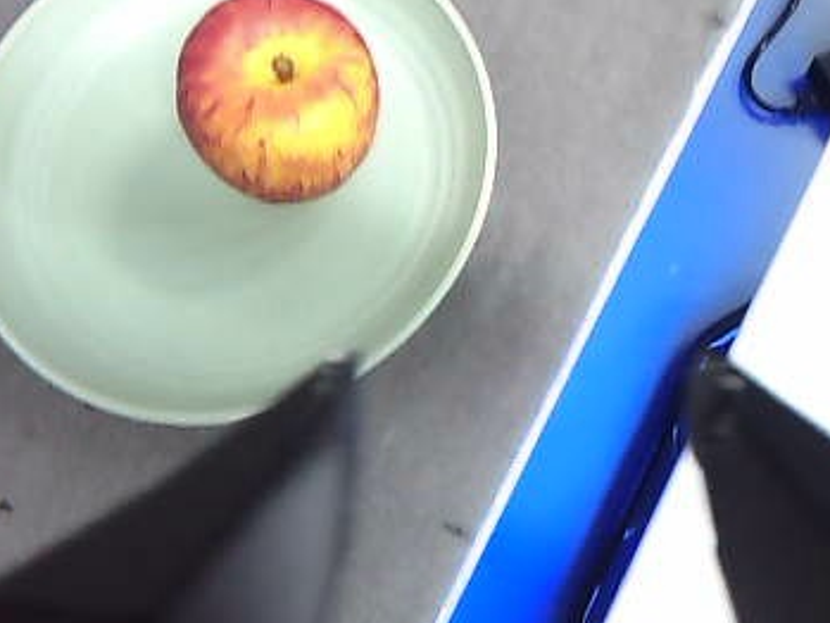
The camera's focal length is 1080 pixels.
If the apple gets towed away from the middle of the image, which side goes last, right or left?

Right.

Which side of the image, right or left, is farther from the apple?

Right.

